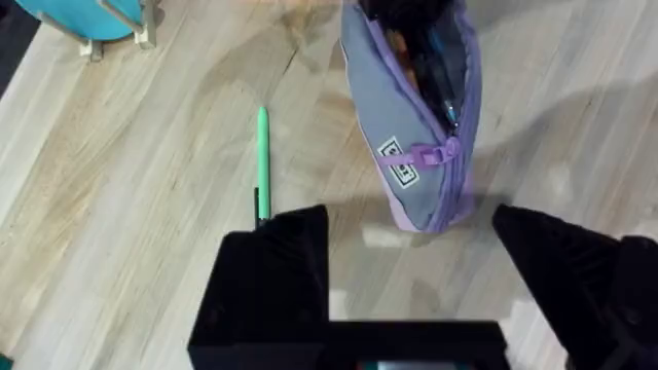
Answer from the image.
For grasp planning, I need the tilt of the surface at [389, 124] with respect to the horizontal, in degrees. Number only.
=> 45
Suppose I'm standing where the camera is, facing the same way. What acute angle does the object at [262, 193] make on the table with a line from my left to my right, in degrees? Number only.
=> 88
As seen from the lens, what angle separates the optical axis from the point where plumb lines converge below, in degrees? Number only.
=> 13
